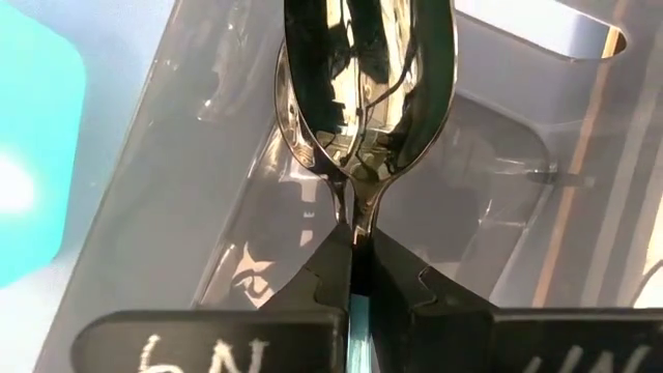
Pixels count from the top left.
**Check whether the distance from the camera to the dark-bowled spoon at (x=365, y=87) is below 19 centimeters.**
Yes

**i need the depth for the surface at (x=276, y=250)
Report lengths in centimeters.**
15.9 centimeters

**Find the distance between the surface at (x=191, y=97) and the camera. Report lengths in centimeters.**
15.7 centimeters

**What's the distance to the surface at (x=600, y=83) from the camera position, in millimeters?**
146 millimeters

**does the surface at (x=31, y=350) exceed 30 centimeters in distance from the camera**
No

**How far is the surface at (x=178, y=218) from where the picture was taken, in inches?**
6.3 inches

